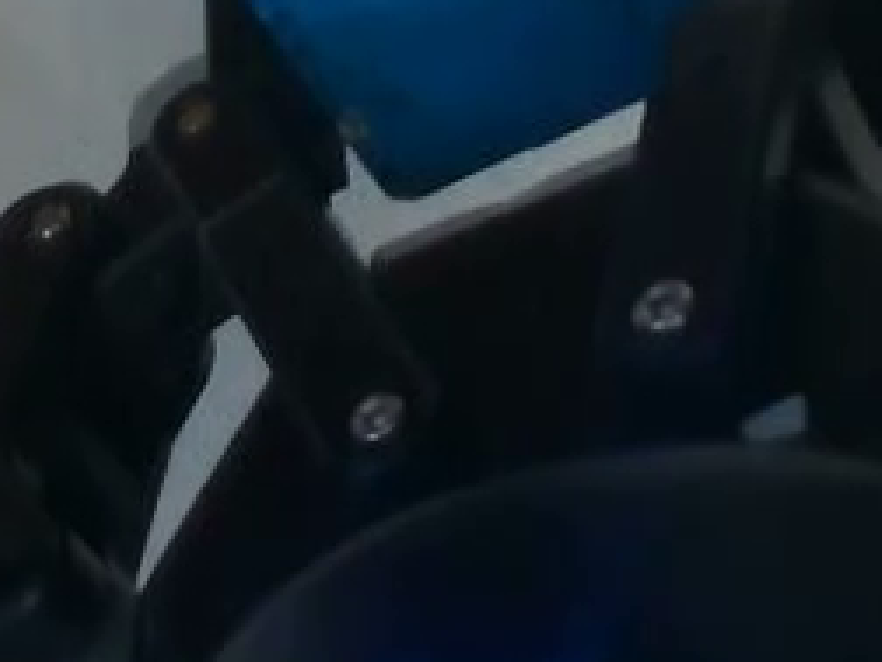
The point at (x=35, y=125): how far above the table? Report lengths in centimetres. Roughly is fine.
0 cm
